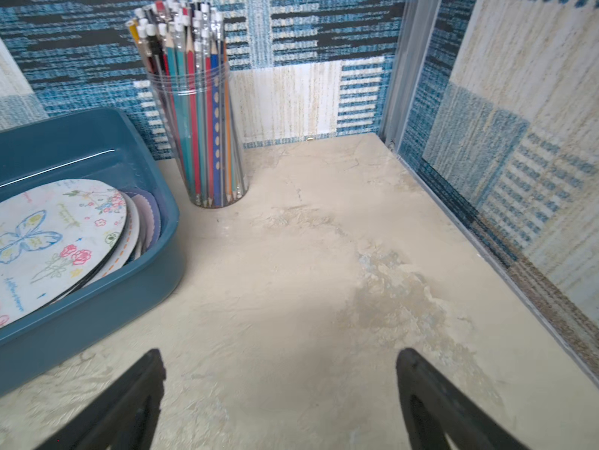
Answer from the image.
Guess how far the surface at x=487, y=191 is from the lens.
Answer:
Somewhere near 31.2 centimeters.
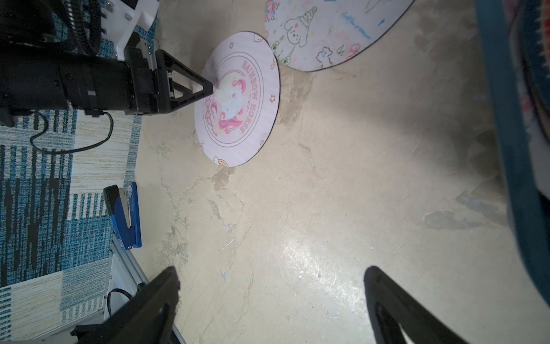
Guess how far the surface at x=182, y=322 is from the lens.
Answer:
Somewhere near 36.7 centimeters.
